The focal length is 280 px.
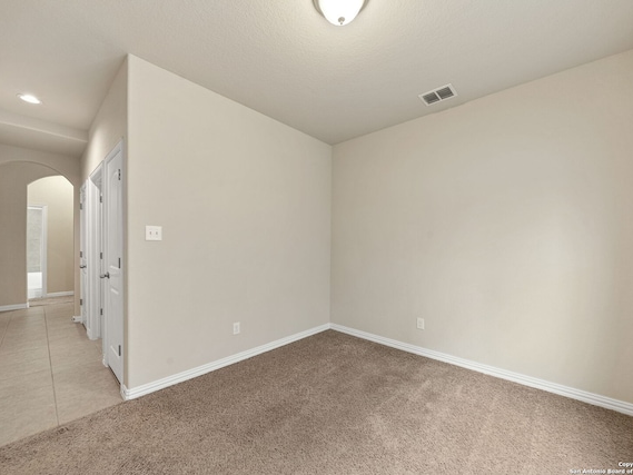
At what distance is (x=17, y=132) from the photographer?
3.29m

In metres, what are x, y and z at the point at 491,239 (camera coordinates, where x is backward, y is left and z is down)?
(-2.76, -1.65, 0.02)

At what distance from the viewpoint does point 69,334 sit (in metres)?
3.74

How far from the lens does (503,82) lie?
2557 mm

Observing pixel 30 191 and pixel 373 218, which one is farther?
pixel 30 191

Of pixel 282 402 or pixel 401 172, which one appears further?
pixel 401 172

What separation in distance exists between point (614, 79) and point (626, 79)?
0.07 m

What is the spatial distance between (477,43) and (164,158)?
2552mm

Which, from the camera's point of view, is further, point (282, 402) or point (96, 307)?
point (96, 307)

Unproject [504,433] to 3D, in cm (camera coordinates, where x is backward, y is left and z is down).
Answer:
(-191, -123, 129)

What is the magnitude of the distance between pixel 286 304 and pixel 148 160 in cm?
212

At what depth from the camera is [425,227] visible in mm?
3192

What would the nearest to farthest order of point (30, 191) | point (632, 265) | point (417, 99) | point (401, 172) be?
point (632, 265) < point (417, 99) < point (401, 172) < point (30, 191)

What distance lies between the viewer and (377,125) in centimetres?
345

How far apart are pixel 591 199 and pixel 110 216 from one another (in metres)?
4.13

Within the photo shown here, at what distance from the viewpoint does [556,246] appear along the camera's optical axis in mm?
2429

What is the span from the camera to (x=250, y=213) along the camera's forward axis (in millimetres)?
3065

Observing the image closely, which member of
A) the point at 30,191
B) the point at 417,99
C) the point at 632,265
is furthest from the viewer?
the point at 30,191

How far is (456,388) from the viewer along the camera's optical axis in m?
2.48

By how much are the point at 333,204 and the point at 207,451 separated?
314cm

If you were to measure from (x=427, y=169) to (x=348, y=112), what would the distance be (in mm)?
1073

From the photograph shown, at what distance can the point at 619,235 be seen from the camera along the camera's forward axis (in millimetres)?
2190

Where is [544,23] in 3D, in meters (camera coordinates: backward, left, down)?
(-1.88, -1.47, -1.38)
